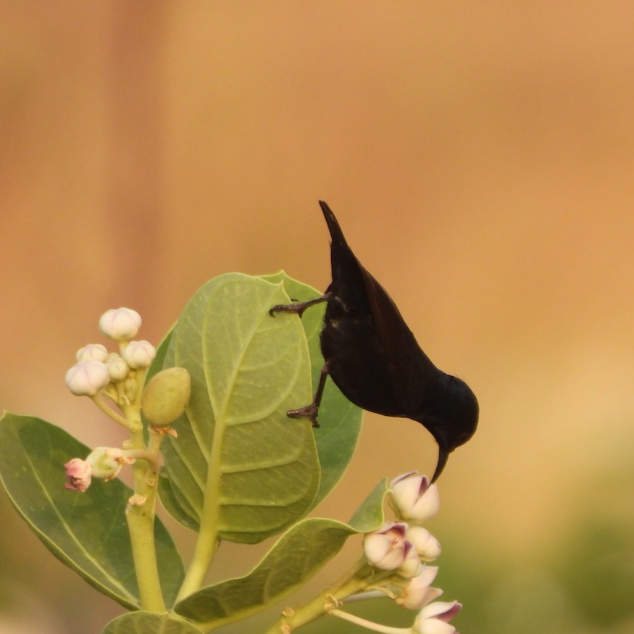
For this image, is the green leaf at (x=240, y=414) less than 0.8 m away from the camera?
yes
depth check: the black bird at (x=381, y=356) vs the flower cluster at (x=123, y=395), which is farther
black bird
I want to know how far the surface at (x=279, y=485) is from the camera. In m, please. Digits only.
0.347
distance camera the surface at (x=372, y=342)
In m, please. Digits only.
0.420
Distance of the surface at (x=262, y=374) from the lens? In m, please. Digits only.
0.339
How far back from the lens is the surface at (x=339, y=445)? In m, please. Digits only.
0.395
In three-dimensional space, how far apart are the flower cluster at (x=123, y=395) and the green leaf at (x=240, y=414)? In m, please. Digits only.
0.038
